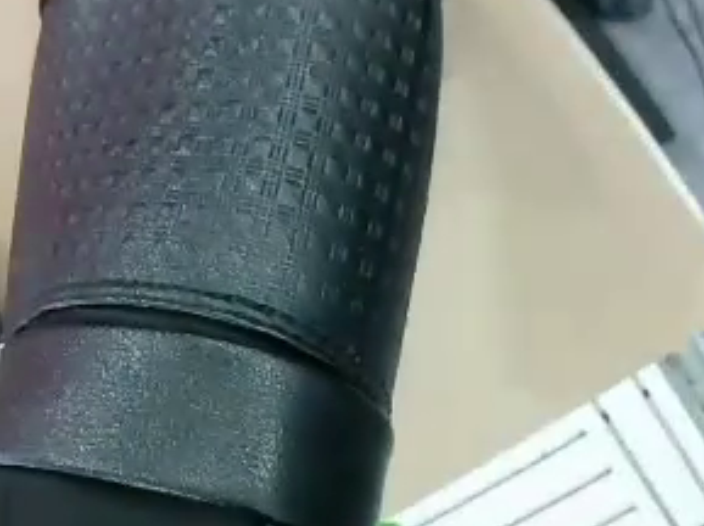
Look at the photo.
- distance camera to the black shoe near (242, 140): 124 mm
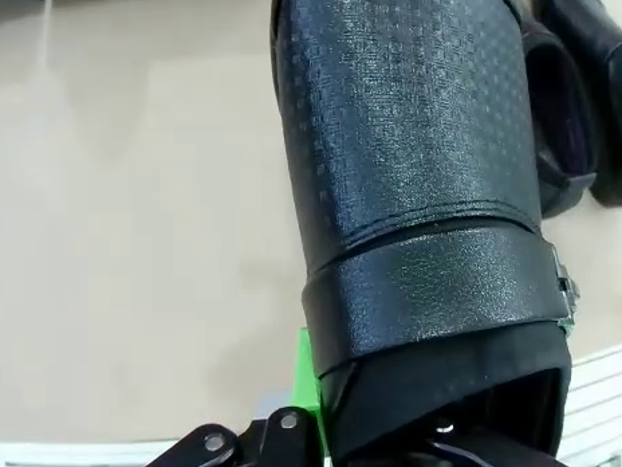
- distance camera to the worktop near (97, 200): 362 mm
